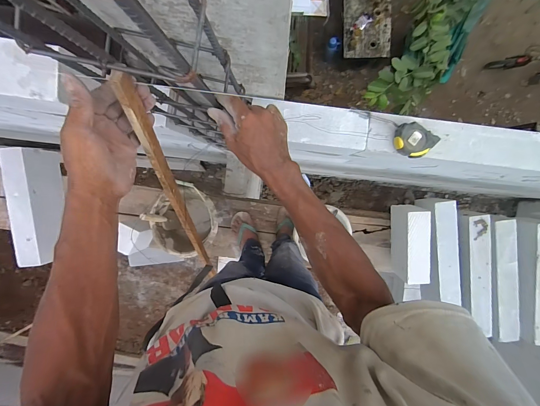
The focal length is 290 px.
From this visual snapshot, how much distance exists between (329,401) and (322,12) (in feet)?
6.87

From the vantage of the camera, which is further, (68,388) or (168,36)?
(168,36)

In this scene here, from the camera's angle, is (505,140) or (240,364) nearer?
(240,364)

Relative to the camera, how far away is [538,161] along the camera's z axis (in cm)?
76.1

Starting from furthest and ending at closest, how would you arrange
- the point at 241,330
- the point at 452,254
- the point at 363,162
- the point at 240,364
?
1. the point at 363,162
2. the point at 452,254
3. the point at 241,330
4. the point at 240,364

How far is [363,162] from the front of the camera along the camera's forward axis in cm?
157.1

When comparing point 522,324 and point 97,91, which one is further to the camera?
point 522,324

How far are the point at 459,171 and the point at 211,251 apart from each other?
1209 millimetres

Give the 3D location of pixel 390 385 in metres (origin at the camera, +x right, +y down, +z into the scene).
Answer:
(0.105, 0.159, 0.238)

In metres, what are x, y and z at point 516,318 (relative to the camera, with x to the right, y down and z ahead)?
(1.219, 0.569, 1.342)

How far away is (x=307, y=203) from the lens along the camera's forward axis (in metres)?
0.42

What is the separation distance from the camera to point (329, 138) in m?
0.76

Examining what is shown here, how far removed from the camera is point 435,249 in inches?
51.94

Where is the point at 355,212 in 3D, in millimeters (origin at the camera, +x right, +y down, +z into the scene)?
(472, 52, 1543)

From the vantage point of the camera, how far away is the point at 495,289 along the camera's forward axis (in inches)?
52.64

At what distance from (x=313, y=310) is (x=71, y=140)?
42.2cm

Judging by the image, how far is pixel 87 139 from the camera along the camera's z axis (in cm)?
33.6

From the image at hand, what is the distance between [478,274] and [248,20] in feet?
4.90

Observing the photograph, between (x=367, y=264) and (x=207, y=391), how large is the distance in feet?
0.85

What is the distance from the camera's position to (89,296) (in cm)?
33.8

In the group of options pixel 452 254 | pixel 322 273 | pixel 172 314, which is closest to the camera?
pixel 322 273

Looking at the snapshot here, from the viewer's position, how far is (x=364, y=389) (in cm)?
24.0

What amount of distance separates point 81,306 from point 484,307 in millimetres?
1644
